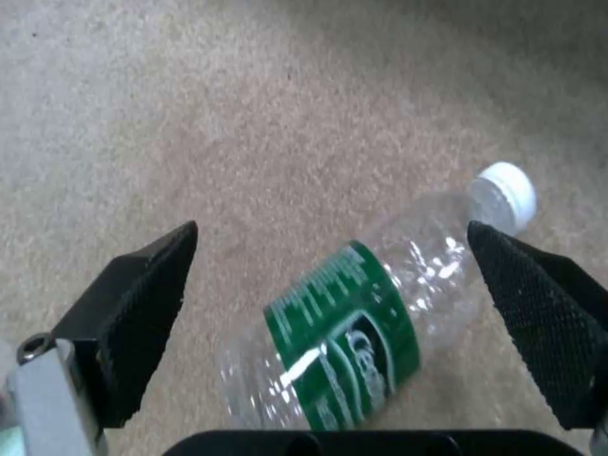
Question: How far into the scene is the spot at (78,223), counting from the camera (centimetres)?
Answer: Looks like 24.3 cm.

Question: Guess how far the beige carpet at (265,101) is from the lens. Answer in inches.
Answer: Around 9.9 in.

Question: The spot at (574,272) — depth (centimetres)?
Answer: It's roughly 8.3 cm from the lens.

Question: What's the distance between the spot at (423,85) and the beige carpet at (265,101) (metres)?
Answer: Approximately 0.123 m.

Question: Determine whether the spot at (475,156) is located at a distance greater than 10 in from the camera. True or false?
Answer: false

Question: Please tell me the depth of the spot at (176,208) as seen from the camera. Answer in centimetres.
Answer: Maybe 23.3 cm.

